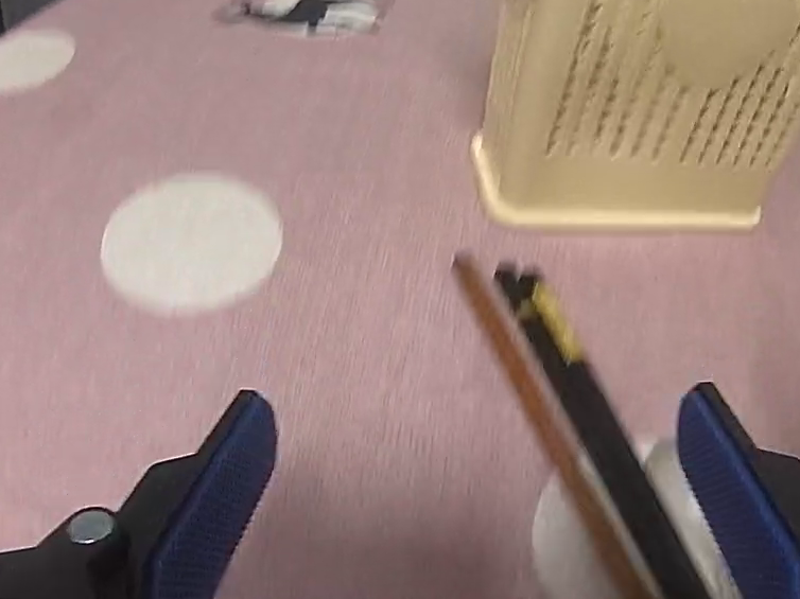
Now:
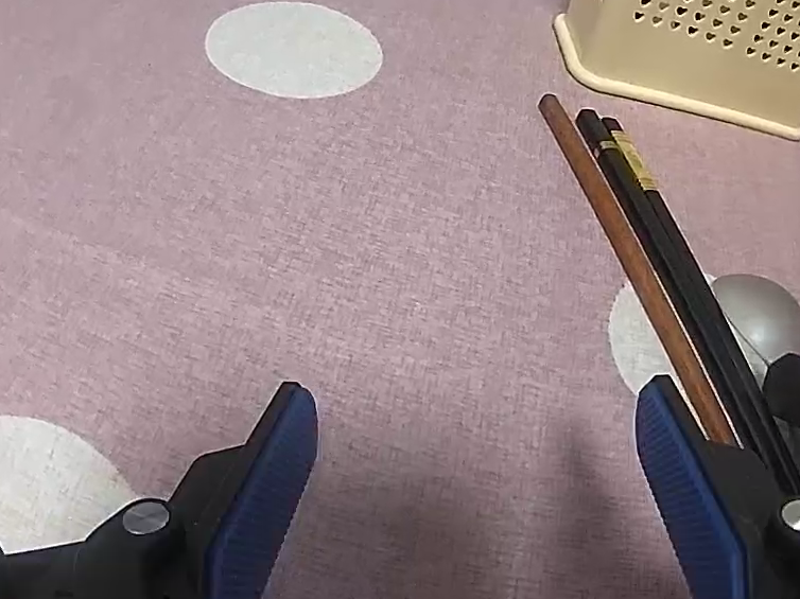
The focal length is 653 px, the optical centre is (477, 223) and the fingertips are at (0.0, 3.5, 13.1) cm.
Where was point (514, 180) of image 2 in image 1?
[425, 373]
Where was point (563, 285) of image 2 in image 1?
[483, 494]
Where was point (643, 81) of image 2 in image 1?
[570, 206]
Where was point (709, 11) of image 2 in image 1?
[630, 124]
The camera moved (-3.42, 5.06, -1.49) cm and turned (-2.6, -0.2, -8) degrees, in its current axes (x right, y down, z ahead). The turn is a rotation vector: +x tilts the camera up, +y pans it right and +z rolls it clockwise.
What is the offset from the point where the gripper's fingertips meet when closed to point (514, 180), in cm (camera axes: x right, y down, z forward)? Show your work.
Match in image 1: (425, 373)
Lens distortion: small
Without the rotation = (425, 373) rotated by (2.6, 0.2, 8) degrees = (410, 334)
Disparity in y = 334 - 180 = 154 px
Pixels from centre = 334 - 223 = 111 px
Depth = (focal length * move down - pixels from centre * move ahead) / disparity = (653 * 5.06 - 111 * (-1.49)) / 154 = (3304.18 - (-165.39)) / 154 = 3469.57 / 154 = 22.5 cm
Right of the camera = (x - centre x) * depth / focal length = (514 - 477) * 22.5 / 653 = 1.3 cm
Down from the camera = (y - centre y) * depth / focal length = (180 - 223) * 22.5 / 653 = -1.5 cm
From the fingertips = (right, down, depth) - fingertips = (1.3, -1.5, 22.5) - (0.0, 3.5, 13.1) = (1.3, -5.0, 9.4) cm
Between the fingers? no
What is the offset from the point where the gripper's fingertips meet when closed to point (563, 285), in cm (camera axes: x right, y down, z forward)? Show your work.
Match in image 1: (483, 494)
Lens distortion: too large to triangulate
Depth by eye ~ 19.3 cm
Right of the camera = (x - centre x) * depth / focal length = (563 - 477) * 19.3 / 653 = 2.5 cm
Down from the camera = (y - centre y) * depth / focal length = (285 - 223) * 19.3 / 653 = 1.8 cm
From the fingertips = (right, down, depth) - fingertips = (2.5, 1.8, 19.3) - (0.0, 3.5, 13.1) = (2.5, -1.7, 6.2) cm
Between the fingers? no
